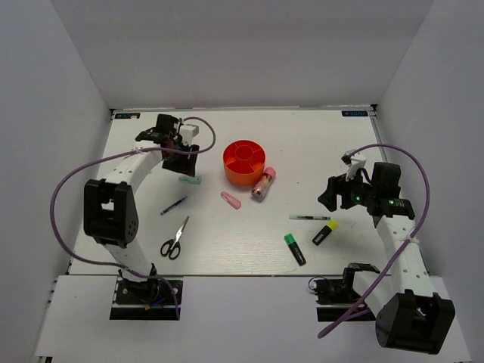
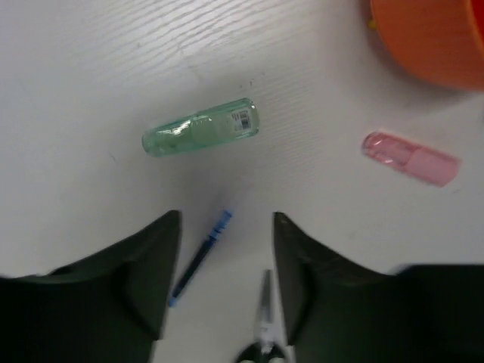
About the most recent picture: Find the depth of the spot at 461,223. 28.1 centimetres.
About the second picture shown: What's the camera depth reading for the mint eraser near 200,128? 21.7 centimetres.
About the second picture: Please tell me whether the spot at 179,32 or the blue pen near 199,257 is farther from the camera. The blue pen near 199,257.
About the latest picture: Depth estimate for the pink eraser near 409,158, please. 23.7 centimetres.
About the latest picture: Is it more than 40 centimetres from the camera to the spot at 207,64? No.
